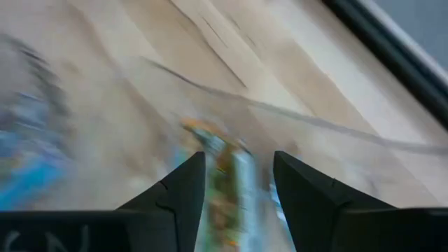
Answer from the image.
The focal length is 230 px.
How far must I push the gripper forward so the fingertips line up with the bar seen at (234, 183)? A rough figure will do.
3 inches along the approach axis.
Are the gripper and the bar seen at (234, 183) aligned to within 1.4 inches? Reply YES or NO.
NO
